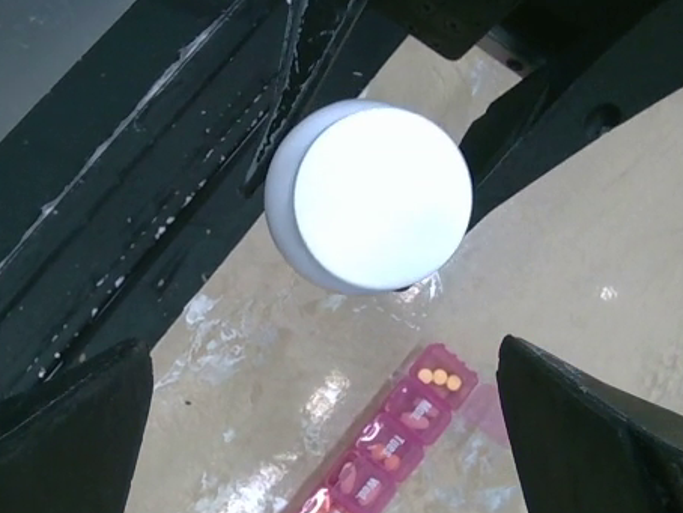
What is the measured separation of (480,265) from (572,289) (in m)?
0.070

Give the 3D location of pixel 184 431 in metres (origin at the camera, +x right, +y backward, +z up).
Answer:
(-0.098, -0.362, -0.109)

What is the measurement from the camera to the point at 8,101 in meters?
0.362

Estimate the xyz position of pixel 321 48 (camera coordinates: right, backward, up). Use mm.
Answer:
(-5, -155, 54)

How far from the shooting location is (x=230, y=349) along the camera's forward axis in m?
0.374

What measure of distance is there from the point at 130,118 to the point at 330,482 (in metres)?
0.260

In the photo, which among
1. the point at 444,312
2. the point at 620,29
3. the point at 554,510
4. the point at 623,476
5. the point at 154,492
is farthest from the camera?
the point at 444,312

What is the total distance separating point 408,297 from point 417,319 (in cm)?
1.6

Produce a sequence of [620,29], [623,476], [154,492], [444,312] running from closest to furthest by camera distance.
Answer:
[623,476] → [620,29] → [154,492] → [444,312]

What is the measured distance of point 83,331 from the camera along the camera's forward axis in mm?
358

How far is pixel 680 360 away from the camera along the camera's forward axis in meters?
0.426

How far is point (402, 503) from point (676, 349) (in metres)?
0.228

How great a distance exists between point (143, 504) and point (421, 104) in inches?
12.56

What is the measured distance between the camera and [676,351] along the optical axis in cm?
42.7

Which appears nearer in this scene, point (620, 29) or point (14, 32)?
point (620, 29)

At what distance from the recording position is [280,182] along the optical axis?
0.137m

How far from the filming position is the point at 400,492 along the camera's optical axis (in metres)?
0.380

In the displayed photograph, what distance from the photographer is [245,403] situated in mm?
371

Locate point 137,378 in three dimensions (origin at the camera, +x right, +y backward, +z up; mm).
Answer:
(-48, -136, -29)

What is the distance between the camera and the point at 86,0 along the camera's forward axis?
379 millimetres

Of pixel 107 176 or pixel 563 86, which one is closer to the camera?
pixel 563 86

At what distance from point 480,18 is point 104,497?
0.163 meters

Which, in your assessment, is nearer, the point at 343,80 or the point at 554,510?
the point at 554,510
